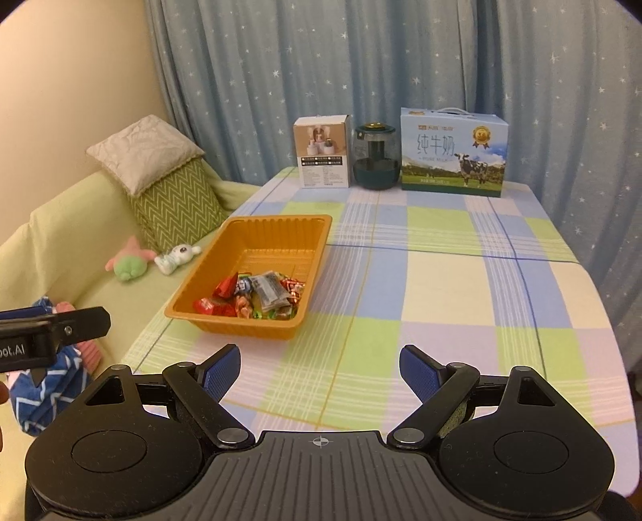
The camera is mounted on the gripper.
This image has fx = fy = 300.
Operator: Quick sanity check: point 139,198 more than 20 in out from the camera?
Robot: yes
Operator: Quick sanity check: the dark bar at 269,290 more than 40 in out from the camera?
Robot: no
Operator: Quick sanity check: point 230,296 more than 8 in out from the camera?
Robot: yes
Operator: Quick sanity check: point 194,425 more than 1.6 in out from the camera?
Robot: yes
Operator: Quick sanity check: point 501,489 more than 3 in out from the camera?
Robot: no
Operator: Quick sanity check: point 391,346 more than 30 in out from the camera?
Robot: no
